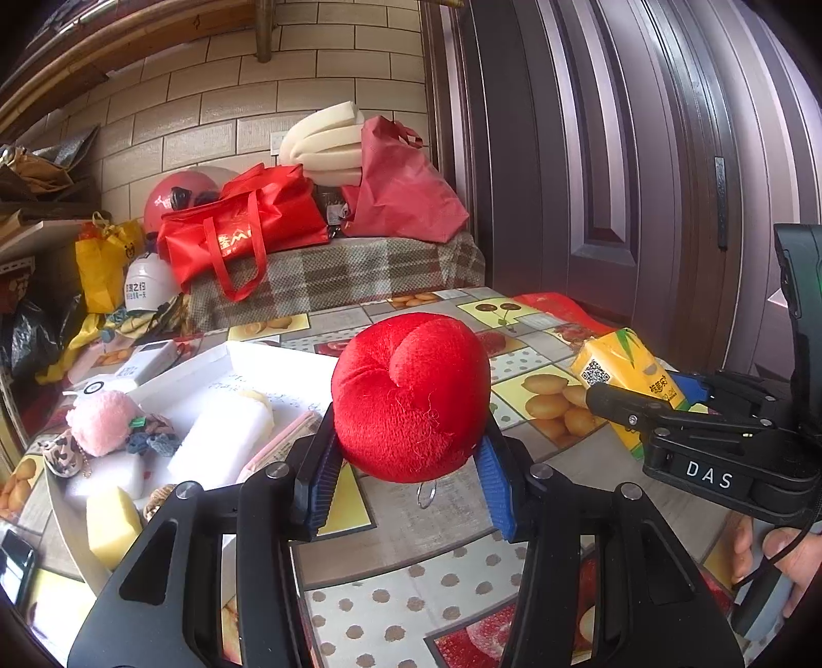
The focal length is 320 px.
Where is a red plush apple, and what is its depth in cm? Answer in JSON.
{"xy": [412, 379], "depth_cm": 9.2}
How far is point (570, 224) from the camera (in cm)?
72.1
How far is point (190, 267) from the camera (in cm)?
56.5
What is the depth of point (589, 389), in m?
0.154
